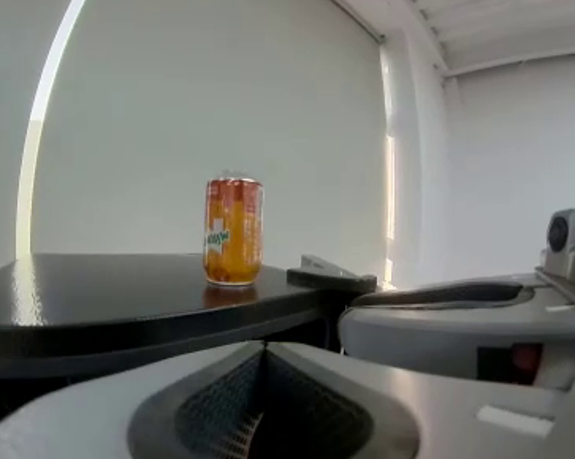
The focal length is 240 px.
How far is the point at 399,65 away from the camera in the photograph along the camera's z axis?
147.5 centimetres

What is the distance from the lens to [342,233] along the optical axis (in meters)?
1.221

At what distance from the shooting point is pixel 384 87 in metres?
1.545

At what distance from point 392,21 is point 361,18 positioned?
0.250 m

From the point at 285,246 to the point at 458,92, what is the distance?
247.1 centimetres

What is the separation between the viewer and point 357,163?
129.4 cm

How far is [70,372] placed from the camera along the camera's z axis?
3.84 inches

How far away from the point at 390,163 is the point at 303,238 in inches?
37.86

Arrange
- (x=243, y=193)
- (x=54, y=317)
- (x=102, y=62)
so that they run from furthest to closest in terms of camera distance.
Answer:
(x=102, y=62) > (x=243, y=193) > (x=54, y=317)

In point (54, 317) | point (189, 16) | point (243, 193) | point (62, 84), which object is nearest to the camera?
point (54, 317)

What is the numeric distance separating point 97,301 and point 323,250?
3.380ft

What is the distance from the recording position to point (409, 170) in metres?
1.495

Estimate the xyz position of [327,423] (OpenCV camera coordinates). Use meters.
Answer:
(0.015, 0.066, 0.068)

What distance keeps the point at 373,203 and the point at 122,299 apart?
1433 mm

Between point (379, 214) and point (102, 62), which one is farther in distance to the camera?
point (379, 214)

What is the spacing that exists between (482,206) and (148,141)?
8.406 feet

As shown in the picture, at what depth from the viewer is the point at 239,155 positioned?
0.804 meters

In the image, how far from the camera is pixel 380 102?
1.499 meters

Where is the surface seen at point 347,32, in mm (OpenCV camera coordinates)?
(408, -1248, 1257)

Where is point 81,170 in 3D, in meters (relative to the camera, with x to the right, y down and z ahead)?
(-0.534, -0.157, 0.485)

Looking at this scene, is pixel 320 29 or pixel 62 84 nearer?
pixel 62 84

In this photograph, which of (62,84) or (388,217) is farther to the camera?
(388,217)

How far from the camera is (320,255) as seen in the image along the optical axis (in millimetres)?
1112
